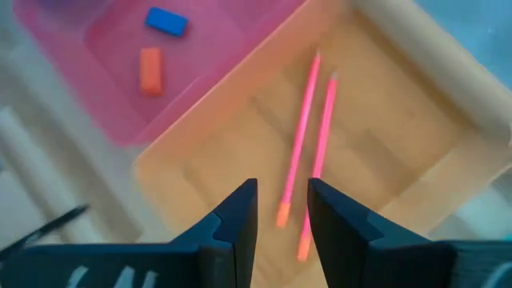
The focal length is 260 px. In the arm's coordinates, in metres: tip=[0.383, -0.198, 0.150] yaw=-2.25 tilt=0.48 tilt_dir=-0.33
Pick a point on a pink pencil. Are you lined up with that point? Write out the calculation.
Pink pencil: at (283, 213)
Where the gripper would land: (298, 177)
Error right in the image ≈ -0.014 m
Error up in the image ≈ -0.035 m
Image right, in the arm's axes = (cos(yaw), sin(yaw)) = (cos(-2.25), sin(-2.25)) = (-0.628, -0.778)
Image up, in the arm's axes = (-sin(yaw), cos(yaw)) = (0.778, -0.628)
Move = error right × image right + error up × image up = -0.014 × (-0.628, -0.778) + (-0.035) × (0.778, -0.628) = (-0.018, 0.033) m
Goal = tip + move = (0.383, -0.198) + (-0.018, 0.033) = (0.365, -0.165) m
Length of the move = √((-0.018)² + 0.033²) = 0.038 m
Lined up (within 0.02 m)? 0.038 ≥ 0.02, so no
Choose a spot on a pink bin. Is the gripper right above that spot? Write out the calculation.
Pink bin: at (91, 33)
Where the gripper would land: (298, 177)
Error right in the image ≈ -0.240 m
Error up in the image ≈ 0.166 m
Image right, in the arm's axes = (cos(yaw), sin(yaw)) = (cos(-2.25), sin(-2.25)) = (-0.628, -0.778)
Image up, in the arm's axes = (-sin(yaw), cos(yaw)) = (0.778, -0.628)
Move = error right × image right + error up × image up = -0.240 × (-0.628, -0.778) + 0.166 × (0.778, -0.628) = (0.280, 0.082) m
Goal = tip + move = (0.383, -0.198) + (0.280, 0.082) = (0.663, -0.116) m
Length of the move = √(0.280² + 0.082²) = 0.292 m
Lined up (within 0.02 m)? 0.292 ≥ 0.02, so no
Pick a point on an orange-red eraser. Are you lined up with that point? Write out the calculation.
Orange-red eraser: at (152, 61)
Where the gripper would land: (298, 177)
Error right in the image ≈ -0.157 m
Error up in the image ≈ 0.125 m
Image right, in the arm's axes = (cos(yaw), sin(yaw)) = (cos(-2.25), sin(-2.25)) = (-0.628, -0.778)
Image up, in the arm's axes = (-sin(yaw), cos(yaw)) = (0.778, -0.628)
Move = error right × image right + error up × image up = -0.157 × (-0.628, -0.778) + 0.125 × (0.778, -0.628) = (0.196, 0.044) m
Goal = tip + move = (0.383, -0.198) + (0.196, 0.044) = (0.579, -0.154) m
Length of the move = √(0.196² + 0.044²) = 0.201 m
Lined up (within 0.02 m)? 0.201 ≥ 0.02, so no
